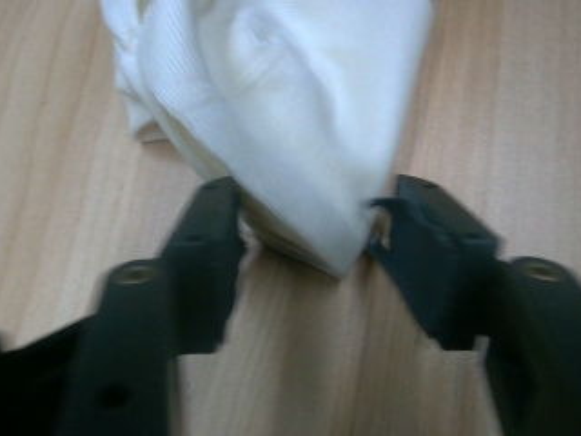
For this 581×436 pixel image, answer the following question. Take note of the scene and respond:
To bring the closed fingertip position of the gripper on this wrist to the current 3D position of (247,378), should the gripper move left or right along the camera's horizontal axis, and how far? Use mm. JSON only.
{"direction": "left", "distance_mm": 21}

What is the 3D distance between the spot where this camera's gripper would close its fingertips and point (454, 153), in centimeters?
4.4

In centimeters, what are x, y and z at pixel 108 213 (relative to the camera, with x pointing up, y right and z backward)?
(0.1, -5.7, -12.4)

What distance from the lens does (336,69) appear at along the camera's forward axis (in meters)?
0.101

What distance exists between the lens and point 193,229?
0.076 metres

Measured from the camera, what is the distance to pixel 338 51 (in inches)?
4.02

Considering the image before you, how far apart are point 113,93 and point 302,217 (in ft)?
0.303

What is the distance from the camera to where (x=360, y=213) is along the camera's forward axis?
0.311 feet

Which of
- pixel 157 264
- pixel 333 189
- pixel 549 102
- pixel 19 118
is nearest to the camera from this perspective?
pixel 157 264

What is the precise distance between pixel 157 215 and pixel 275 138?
5.1 cm

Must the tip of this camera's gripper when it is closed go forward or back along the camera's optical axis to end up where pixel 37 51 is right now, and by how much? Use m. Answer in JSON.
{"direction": "forward", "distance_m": 0.039}

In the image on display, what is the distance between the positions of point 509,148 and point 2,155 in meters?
0.166

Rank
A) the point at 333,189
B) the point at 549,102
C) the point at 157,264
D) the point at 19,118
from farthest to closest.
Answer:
1. the point at 19,118
2. the point at 549,102
3. the point at 333,189
4. the point at 157,264

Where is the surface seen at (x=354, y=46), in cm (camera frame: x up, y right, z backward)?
(4.5, 1.7, -10.3)

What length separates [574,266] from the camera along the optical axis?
0.335 ft

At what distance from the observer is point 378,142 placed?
10.0 centimetres

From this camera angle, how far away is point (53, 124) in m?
0.138

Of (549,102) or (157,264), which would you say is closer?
(157,264)

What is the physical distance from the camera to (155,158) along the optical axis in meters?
0.128

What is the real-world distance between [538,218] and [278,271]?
73 millimetres

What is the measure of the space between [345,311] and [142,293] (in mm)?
57

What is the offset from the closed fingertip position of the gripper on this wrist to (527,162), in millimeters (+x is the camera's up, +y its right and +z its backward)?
(18, 58, -1)

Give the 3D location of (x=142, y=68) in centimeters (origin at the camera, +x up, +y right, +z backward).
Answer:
(3.5, -3.4, -9.1)

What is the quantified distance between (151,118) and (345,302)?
0.072 metres

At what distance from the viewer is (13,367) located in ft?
0.200

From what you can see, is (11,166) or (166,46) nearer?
(166,46)
